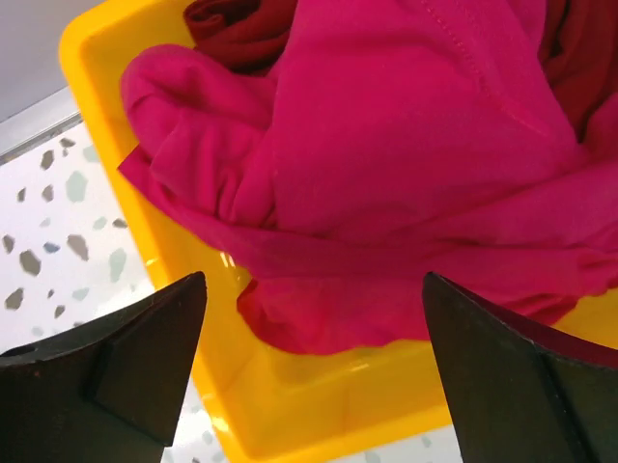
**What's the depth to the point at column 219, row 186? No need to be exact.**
Roughly 16 centimetres.

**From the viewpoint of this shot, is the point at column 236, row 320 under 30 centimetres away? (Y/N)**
Y.

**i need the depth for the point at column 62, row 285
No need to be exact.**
Roughly 27 centimetres.

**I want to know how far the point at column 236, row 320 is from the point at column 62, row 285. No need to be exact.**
Roughly 14 centimetres.

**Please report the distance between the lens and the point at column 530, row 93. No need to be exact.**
Roughly 15 centimetres.

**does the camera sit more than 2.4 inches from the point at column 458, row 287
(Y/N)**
Y.

